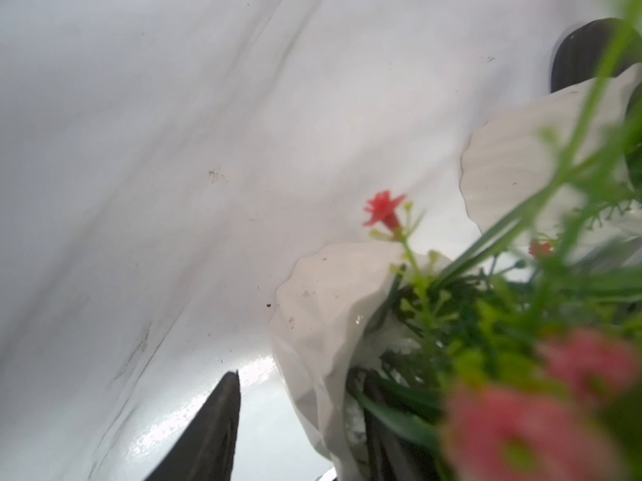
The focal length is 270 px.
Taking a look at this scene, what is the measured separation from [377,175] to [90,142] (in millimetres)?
158

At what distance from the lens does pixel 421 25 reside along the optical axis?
0.616 ft

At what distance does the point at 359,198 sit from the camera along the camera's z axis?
0.17 meters

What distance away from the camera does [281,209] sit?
156mm

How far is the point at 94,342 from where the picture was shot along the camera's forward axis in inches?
4.89

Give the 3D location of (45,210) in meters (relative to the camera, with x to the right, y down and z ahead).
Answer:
(-0.129, -0.013, 0.117)

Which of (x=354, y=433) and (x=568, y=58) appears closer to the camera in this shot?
(x=354, y=433)

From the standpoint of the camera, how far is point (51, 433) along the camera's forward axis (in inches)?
4.68

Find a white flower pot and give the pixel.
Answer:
(316, 333)

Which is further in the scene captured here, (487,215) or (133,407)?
(487,215)

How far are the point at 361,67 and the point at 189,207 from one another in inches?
5.24

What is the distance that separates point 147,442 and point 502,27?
1.137 ft

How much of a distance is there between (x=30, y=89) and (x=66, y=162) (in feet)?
0.11

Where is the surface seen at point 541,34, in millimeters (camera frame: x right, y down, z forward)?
(178, -157, 228)

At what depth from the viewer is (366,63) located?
6.83 inches

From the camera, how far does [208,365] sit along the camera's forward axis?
143mm

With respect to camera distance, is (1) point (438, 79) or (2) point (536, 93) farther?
(2) point (536, 93)

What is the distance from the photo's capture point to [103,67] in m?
0.12
